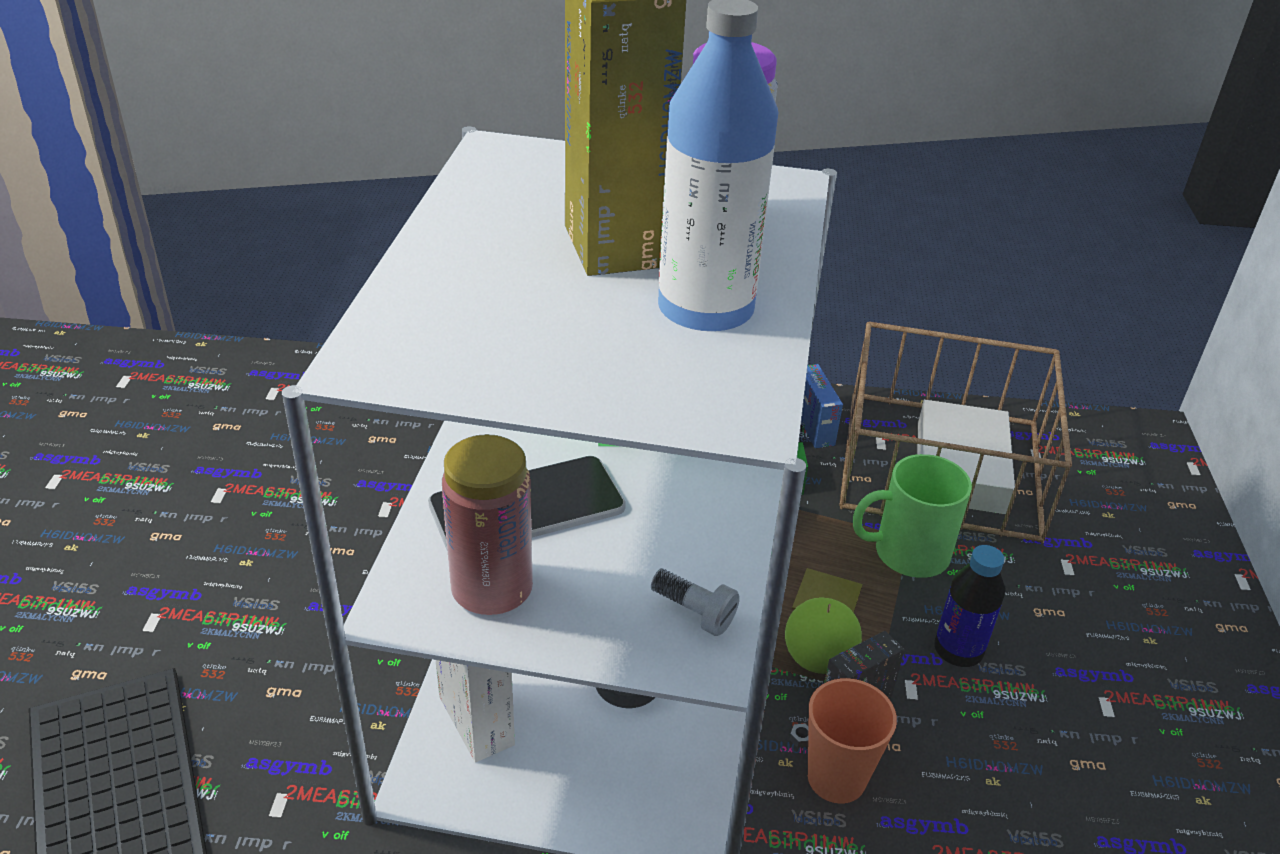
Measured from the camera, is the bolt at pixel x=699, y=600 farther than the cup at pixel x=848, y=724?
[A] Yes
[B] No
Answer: [B]
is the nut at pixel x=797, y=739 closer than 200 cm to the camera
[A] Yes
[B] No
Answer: [A]
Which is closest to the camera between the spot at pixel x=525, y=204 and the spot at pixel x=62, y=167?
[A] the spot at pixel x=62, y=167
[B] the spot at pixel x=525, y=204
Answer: [B]
